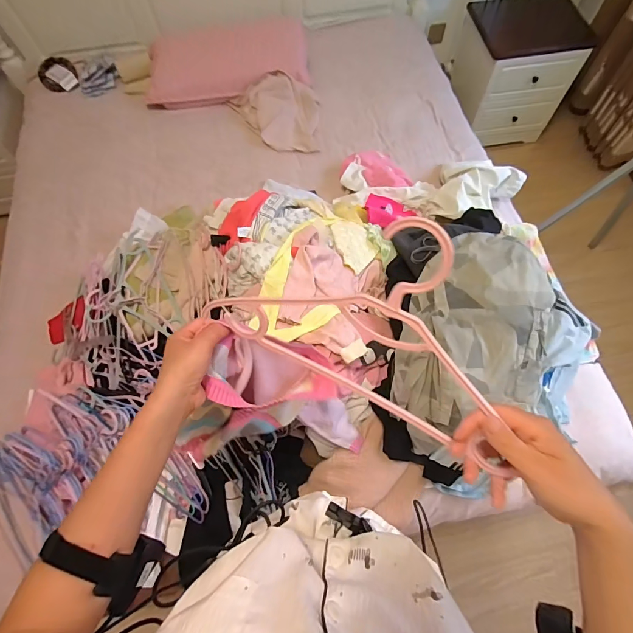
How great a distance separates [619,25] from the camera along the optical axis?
1.59m

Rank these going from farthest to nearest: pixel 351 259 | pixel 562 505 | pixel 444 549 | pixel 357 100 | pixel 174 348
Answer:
pixel 357 100 → pixel 444 549 → pixel 351 259 → pixel 174 348 → pixel 562 505

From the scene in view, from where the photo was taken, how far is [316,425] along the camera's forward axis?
678mm

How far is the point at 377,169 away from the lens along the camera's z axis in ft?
3.96

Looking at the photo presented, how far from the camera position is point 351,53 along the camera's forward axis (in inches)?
57.30

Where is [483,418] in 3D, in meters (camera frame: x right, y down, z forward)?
(0.156, 0.095, 0.326)

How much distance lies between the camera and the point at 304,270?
30.47 inches

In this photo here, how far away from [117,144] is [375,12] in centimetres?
128.4

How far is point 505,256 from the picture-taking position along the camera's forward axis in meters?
0.76

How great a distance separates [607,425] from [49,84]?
227.8 centimetres

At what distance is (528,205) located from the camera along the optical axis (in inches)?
86.96

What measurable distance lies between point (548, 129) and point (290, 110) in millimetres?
1549

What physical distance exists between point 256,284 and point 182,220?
55.5 centimetres

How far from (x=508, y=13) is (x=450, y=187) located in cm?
126.4

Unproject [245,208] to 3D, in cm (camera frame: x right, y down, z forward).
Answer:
(-16.9, -25.8, 87.0)

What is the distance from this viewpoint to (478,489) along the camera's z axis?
34.45 inches

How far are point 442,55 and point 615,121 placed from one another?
2.967ft

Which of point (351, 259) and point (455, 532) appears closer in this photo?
point (351, 259)

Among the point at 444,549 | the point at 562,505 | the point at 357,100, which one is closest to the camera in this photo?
the point at 562,505

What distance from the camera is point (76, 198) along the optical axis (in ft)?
4.30

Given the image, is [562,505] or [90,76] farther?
[90,76]

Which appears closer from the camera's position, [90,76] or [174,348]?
[174,348]

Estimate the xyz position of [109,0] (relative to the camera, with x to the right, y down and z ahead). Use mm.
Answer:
(-805, -1230, 1452)
